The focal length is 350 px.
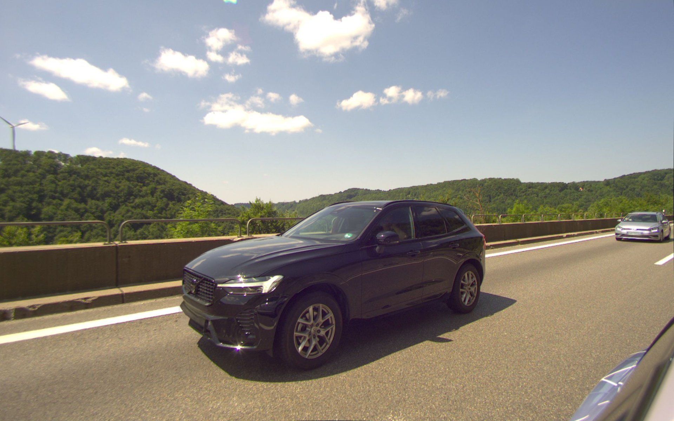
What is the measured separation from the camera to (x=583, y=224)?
22.2 meters

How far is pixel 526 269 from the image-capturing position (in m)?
8.73

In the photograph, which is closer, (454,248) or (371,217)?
(454,248)

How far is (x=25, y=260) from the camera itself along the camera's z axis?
210 inches

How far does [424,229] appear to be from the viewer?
467 centimetres

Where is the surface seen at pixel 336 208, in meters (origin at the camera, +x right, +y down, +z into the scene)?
(0.06, 0.03, 5.19)

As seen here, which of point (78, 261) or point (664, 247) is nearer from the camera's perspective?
point (78, 261)

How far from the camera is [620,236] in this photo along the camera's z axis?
702 inches

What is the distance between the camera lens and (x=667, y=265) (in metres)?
9.35

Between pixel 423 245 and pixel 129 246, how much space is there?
515cm

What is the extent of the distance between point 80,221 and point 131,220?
30.0 inches

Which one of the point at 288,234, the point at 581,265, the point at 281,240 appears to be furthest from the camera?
the point at 581,265

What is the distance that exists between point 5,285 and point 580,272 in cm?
1119

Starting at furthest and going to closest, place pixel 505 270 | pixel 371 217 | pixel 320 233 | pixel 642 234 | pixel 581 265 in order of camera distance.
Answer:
pixel 642 234, pixel 581 265, pixel 505 270, pixel 371 217, pixel 320 233

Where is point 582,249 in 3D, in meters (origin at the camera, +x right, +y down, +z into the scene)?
(9.28, 1.55, 12.93)

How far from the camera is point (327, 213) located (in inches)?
208

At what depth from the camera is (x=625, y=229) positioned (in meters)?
17.3

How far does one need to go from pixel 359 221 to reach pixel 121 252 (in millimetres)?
4260

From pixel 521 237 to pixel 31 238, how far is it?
19376 mm

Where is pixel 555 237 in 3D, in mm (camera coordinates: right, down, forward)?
(11234, 1513, 17551)

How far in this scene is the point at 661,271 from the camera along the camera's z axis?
8473mm

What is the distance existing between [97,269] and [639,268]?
12047 millimetres

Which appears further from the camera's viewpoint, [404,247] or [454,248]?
[454,248]
